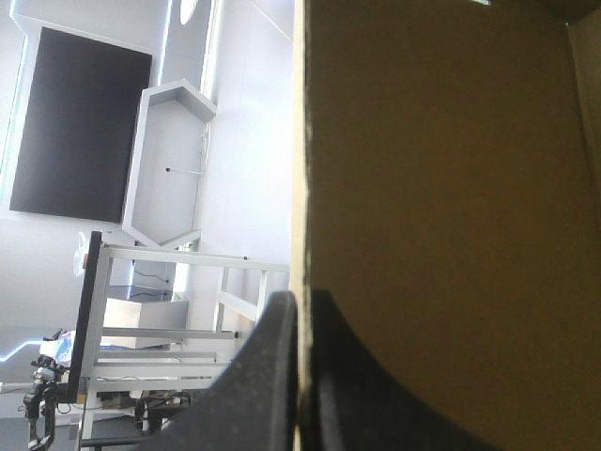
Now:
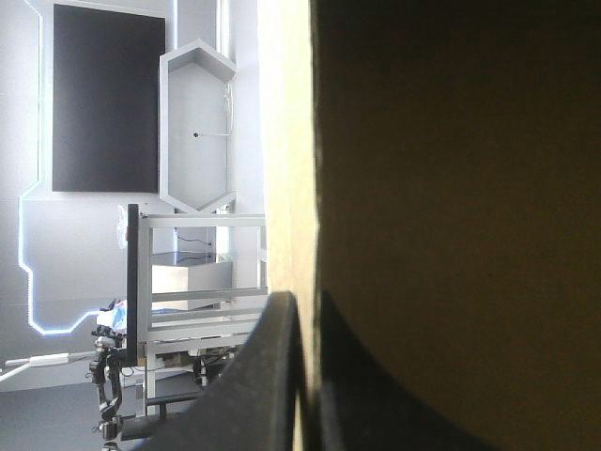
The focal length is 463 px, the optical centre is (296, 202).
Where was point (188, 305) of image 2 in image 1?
[136, 343]
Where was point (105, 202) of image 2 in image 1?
[65, 227]
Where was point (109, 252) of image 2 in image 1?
[61, 279]
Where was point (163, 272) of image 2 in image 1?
[115, 305]
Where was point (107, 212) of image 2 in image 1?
[65, 238]
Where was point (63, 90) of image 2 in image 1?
[38, 110]
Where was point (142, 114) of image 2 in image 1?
[116, 143]
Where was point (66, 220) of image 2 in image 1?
[19, 241]
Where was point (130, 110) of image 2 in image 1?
[105, 138]
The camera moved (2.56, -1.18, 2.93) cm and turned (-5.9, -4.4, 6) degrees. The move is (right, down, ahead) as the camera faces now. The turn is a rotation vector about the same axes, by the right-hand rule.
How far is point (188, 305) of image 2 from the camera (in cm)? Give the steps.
Match in image 1: (136, 343)
Lens distortion: small
With the camera's turn undone = (136, 343) rotated by (5.9, 4.4, -6) degrees = (191, 303)
Parallax in x = 191 - 188 = 3 px, too small to triangulate
Estimated depth ~ 359.1 cm
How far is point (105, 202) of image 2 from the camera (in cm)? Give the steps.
Match in image 1: (65, 227)
Lens distortion: small
With the camera's turn undone = (65, 227) rotated by (5.9, 4.4, -6) degrees = (110, 201)
Parallax in x = 110 - 105 = 5 px, too small to triangulate
Estimated depth ~ 383.6 cm
